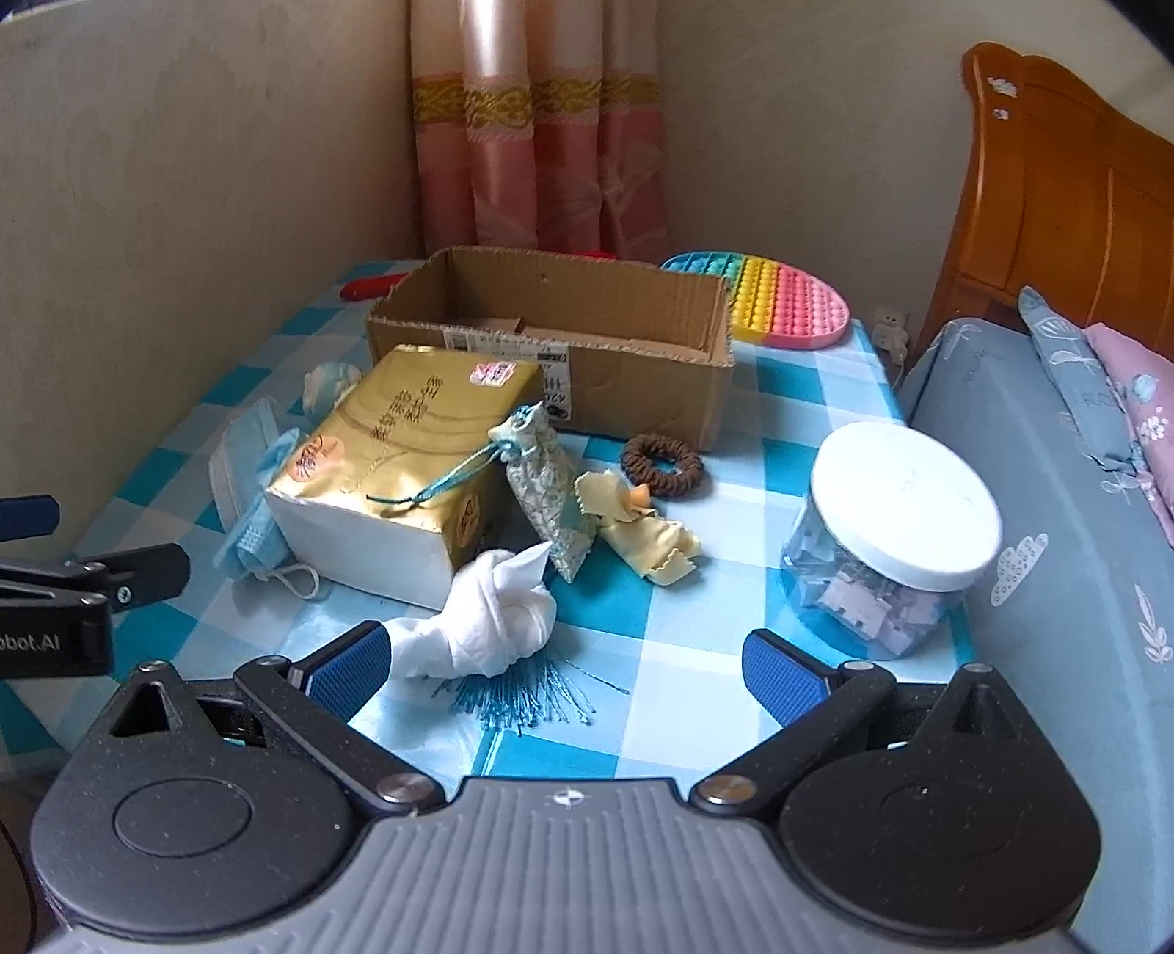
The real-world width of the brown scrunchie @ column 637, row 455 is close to 48 mm.
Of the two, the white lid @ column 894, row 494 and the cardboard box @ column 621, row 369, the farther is the cardboard box.
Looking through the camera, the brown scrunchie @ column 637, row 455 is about 309 mm away.
